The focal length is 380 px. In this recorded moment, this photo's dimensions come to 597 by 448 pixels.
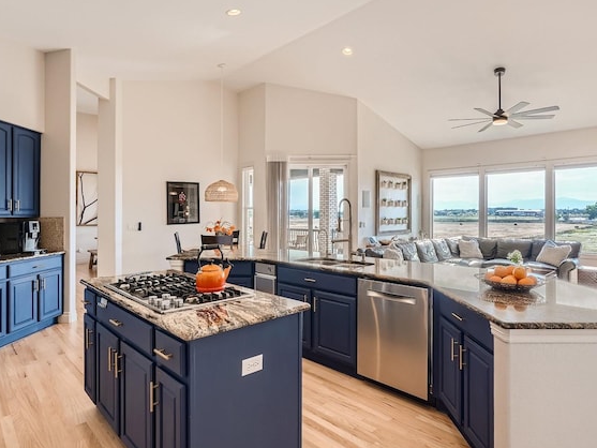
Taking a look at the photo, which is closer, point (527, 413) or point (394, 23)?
point (527, 413)

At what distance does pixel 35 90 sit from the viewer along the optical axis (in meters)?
4.45

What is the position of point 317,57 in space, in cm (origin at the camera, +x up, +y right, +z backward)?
(255, 30, -569)

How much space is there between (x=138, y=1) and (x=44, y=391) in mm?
3412

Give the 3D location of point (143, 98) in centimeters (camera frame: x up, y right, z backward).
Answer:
(216, -266, -645)

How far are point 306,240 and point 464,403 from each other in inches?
198

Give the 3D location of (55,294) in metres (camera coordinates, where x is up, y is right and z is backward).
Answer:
(-0.82, -2.84, -4.46)

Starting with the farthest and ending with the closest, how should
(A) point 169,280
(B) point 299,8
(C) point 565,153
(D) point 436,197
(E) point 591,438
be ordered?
(D) point 436,197
(C) point 565,153
(B) point 299,8
(A) point 169,280
(E) point 591,438

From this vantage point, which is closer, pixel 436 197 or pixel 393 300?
pixel 393 300

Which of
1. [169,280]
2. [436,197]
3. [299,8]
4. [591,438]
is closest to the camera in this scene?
[591,438]

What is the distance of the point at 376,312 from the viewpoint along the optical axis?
283 centimetres

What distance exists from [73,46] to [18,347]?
11.1 feet

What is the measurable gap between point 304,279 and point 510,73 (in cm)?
426

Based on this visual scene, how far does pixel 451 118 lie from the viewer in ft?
22.5

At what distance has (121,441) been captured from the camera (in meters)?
2.13

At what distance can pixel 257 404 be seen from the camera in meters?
1.71

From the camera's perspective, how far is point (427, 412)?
2557 millimetres

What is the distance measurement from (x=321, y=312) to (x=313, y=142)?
433cm

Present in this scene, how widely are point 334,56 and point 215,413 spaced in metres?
5.26

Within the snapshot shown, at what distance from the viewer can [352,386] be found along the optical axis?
9.64ft

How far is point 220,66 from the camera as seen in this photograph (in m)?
5.88

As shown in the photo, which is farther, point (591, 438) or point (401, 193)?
point (401, 193)

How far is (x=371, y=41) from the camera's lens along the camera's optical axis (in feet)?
16.5
